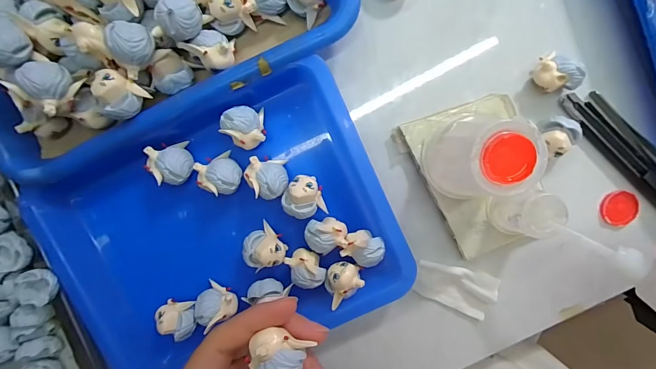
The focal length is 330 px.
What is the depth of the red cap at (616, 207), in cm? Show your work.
Opposite edges: (599, 208), (640, 208)
True size ≈ 3.0 cm
Apparent size = 640 - 599 = 41 px
Distance from the camera = focal length · true size / apparent size = 330 · 3.0 / 41 = 24.1 cm
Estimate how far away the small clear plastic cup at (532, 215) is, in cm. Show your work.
Opposite edges: (489, 222), (567, 211)
True size ≈ 5.2 cm
Apparent size = √((567 - 489)² + (222 - 211)²) = 79 px
Distance from the camera = focal length · true size / apparent size = 330 · 5.2 / 79 = 21.7 cm
